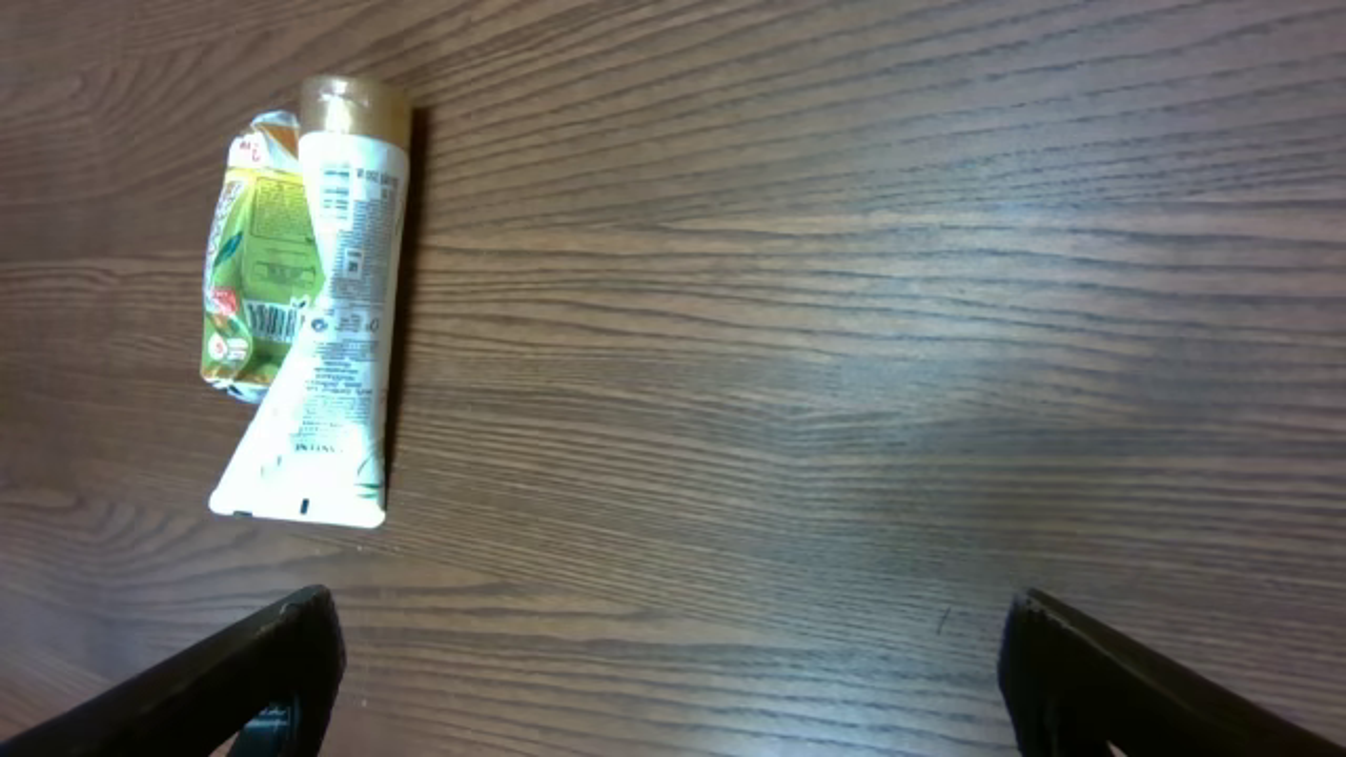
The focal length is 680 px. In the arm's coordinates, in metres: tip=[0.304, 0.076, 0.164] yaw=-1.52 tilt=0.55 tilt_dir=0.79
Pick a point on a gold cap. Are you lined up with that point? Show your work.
Gold cap: pixel (348, 104)
Spot straight below the gripper: (847, 453)
Gap right in the image ~ -0.210 m
Gap up in the image ~ 0.147 m
Image right, in the arm's axes = (cos(yaw), sin(yaw)) = (cos(-1.52), sin(-1.52)) = (0.051, -0.999)
Image up, in the arm's axes = (-sin(yaw), cos(yaw)) = (0.999, 0.051)
Move = gap right * image right + gap up * image up = -0.210 * (0.051, -0.999) + 0.147 * (0.999, 0.051) = (0.136, 0.217) m
Goal = tip + move = (0.304, 0.076) + (0.136, 0.217) = (0.440, 0.293) m
Length of the move = sqrt(0.136**2 + 0.217**2) = 0.256 m
Lined up (within 0.02 m)? 0.256 >= 0.02, so no
